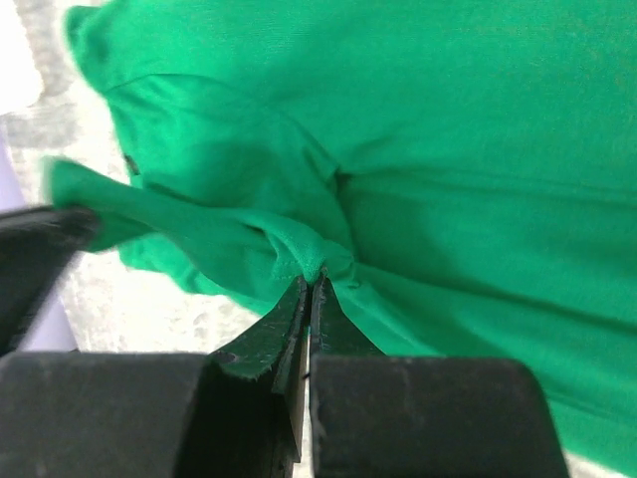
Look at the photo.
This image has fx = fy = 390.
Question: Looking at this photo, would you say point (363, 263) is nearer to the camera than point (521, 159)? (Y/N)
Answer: N

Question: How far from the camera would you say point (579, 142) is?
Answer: 137 mm

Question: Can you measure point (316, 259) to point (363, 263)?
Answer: 63 mm

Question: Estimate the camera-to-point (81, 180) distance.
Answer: 169 mm

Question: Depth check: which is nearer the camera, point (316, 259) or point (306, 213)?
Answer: point (316, 259)

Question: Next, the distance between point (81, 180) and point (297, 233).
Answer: 99 mm

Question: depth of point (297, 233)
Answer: 157 mm

